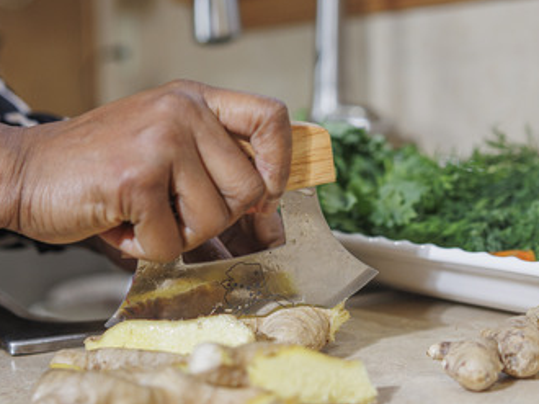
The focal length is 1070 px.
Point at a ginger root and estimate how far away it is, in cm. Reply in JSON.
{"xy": [187, 388], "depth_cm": 40.7}
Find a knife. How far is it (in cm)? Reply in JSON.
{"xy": [270, 267], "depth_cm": 51.8}
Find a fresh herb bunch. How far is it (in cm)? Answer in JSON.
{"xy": [487, 195], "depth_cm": 61.0}
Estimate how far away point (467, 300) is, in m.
0.56
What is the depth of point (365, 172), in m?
0.65
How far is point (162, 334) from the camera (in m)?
0.47
